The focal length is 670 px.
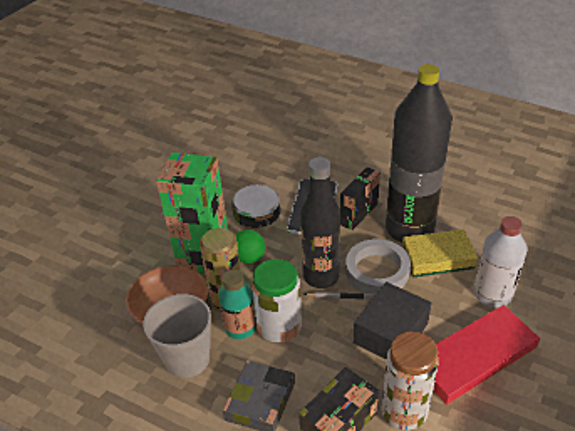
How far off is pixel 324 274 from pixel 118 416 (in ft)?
1.207

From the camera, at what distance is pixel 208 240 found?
0.981 metres

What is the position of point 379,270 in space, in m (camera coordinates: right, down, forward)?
(0.154, 0.092, 1.104)

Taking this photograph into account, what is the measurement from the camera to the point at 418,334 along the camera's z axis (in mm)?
825

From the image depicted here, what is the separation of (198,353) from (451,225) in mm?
513

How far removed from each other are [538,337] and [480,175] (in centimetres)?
41.0

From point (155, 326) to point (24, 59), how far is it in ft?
3.169

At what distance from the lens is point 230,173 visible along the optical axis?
130.8 centimetres

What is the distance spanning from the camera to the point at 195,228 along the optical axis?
1.049 metres

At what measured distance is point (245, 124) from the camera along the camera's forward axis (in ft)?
4.677

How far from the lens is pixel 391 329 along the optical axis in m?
0.947

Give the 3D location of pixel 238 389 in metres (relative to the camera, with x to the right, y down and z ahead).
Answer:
(-0.066, 0.240, 0.915)

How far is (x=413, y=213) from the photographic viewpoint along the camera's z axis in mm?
1100

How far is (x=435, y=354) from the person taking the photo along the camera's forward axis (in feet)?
2.629

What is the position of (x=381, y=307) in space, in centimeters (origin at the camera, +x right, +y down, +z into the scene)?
(13.9, 13.7, 97.8)

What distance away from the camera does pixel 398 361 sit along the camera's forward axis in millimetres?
797

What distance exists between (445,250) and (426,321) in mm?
146
